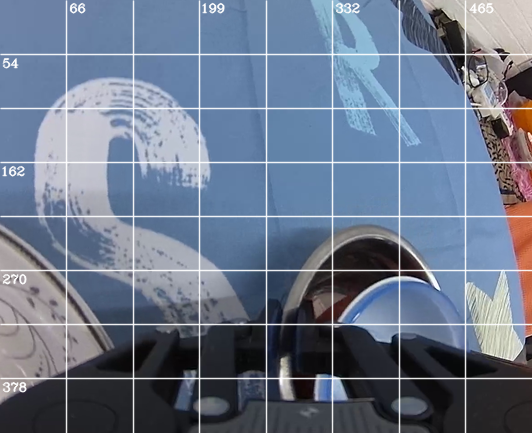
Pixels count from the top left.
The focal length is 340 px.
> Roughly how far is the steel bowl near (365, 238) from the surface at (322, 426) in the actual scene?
Around 0.132 metres.
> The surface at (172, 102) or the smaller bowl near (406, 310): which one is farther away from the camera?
That would be the surface at (172, 102).
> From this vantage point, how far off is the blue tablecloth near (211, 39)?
Close to 0.229 metres.
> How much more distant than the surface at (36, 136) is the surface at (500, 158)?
It's 0.626 metres farther away.
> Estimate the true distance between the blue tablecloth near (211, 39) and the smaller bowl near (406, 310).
Straight line: 0.228 metres.
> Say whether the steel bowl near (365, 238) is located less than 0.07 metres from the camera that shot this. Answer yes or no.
No.
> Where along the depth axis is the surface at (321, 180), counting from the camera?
I'd say 0.246 metres.
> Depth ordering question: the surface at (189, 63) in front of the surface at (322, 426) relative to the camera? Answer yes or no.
No.
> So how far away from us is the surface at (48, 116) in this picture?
Its depth is about 0.154 metres.
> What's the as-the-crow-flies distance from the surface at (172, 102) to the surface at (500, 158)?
roughly 0.920 metres
